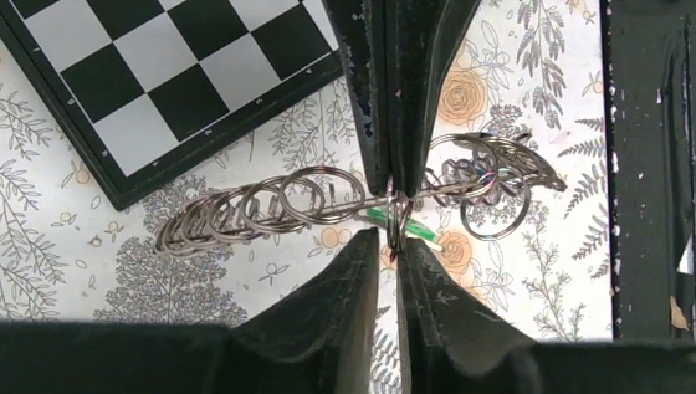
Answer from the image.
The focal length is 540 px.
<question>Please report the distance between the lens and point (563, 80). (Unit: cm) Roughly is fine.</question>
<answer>around 36 centimetres</answer>
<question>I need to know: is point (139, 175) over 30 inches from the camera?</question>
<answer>nope</answer>
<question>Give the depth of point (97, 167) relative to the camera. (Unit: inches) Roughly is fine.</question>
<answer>around 13 inches</answer>
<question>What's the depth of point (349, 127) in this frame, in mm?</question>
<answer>around 353 millimetres</answer>
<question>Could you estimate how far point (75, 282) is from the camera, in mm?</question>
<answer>around 341 millimetres</answer>
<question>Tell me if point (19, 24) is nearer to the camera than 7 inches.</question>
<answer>nope</answer>
